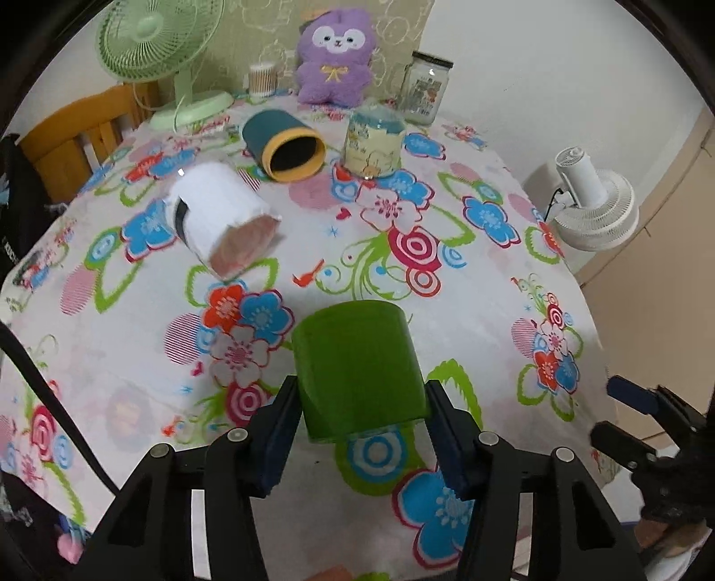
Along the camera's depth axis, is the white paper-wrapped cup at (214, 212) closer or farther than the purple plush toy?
Closer.
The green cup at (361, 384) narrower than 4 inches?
Yes.
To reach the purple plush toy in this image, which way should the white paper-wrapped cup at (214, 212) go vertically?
Up.
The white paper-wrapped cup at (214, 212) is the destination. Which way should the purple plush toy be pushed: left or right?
Left.
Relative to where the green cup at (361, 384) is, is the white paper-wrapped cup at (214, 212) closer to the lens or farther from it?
Farther.
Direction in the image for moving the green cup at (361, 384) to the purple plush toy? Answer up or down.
Up.
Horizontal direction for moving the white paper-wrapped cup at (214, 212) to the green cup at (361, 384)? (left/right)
Right.
